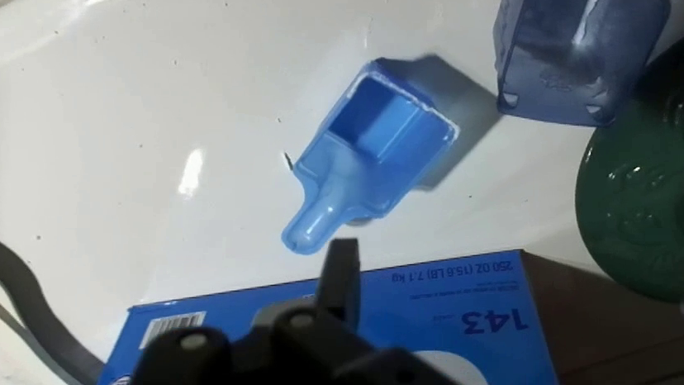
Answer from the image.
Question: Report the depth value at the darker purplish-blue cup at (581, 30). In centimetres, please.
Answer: ~25.5cm

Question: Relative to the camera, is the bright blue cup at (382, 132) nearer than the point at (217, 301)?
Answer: Yes

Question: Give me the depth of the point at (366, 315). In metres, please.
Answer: ~0.408m

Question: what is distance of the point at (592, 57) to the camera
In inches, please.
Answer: ~10.3in

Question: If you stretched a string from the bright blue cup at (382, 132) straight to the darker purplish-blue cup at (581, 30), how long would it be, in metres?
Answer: ~0.142m

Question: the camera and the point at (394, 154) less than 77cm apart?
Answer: Yes

